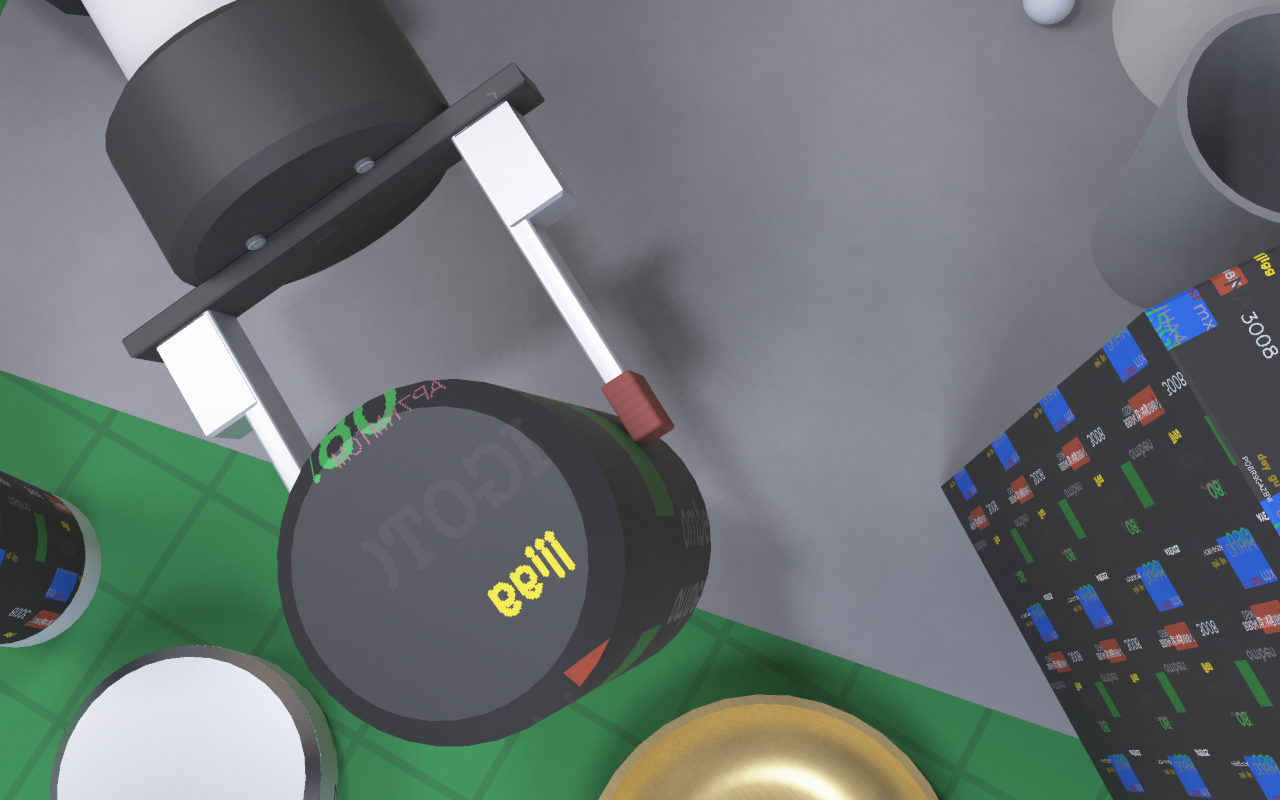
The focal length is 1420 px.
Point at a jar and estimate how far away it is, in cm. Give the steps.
Pixel: (484, 558)
Endpoints: (395, 388), (574, 701)
Size in pixels = sqrt((574 - 395)^2 + (701 - 388)^2) = 361 px
True size ≈ 7.3 cm
Depth = focal length * true size / size in pixels = 1420 * 7.3 / 361 = 28.7 cm
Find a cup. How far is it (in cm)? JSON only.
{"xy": [1172, 185], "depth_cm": 42.9}
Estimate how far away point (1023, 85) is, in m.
0.537
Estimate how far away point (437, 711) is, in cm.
27.9
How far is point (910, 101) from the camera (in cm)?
53.5
